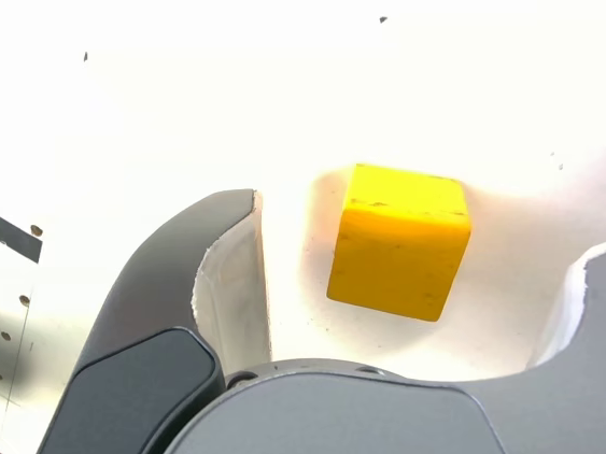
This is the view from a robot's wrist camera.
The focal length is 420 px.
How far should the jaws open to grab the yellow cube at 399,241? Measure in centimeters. 4.1 centimeters
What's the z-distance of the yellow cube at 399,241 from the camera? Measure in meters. 0.141 meters
